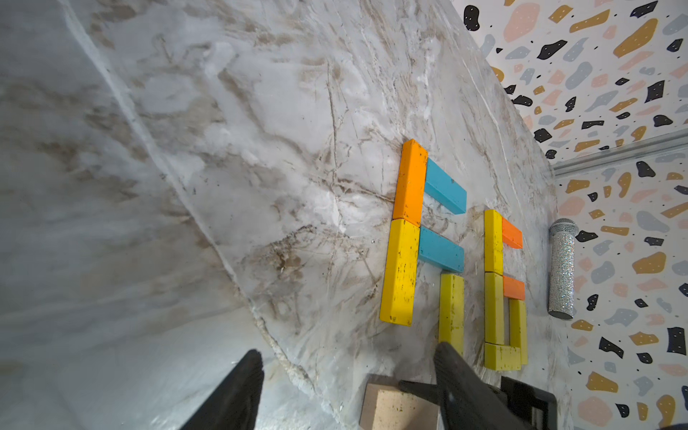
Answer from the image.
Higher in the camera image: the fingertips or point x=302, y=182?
In the camera image, point x=302, y=182 appears higher than the fingertips.
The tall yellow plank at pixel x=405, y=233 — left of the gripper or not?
no
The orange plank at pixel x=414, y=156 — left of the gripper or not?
no
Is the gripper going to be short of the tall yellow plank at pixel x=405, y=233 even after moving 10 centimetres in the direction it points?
yes
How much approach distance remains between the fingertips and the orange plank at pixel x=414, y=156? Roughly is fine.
Close to 20 centimetres.
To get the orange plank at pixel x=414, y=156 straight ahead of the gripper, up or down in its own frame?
Go up.
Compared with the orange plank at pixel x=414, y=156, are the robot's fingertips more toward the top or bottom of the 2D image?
The robot's fingertips are closer to the bottom edge than the orange plank at pixel x=414, y=156.
